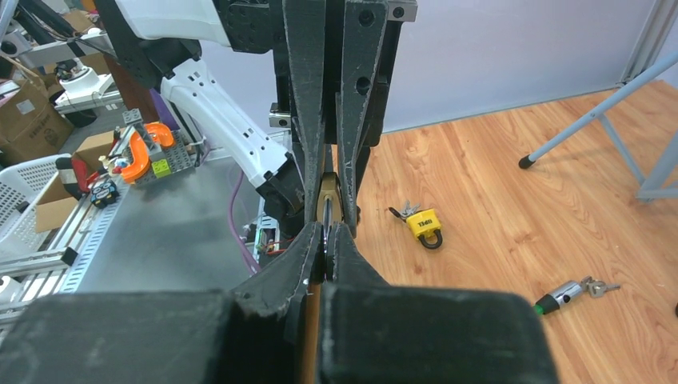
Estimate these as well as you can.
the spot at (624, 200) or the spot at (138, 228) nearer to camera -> spot at (624, 200)
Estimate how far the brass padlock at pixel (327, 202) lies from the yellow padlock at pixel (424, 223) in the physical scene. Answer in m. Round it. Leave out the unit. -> 0.40
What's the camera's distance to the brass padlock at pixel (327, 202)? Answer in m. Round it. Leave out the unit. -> 0.18
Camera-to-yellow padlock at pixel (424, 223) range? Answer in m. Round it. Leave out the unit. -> 0.54
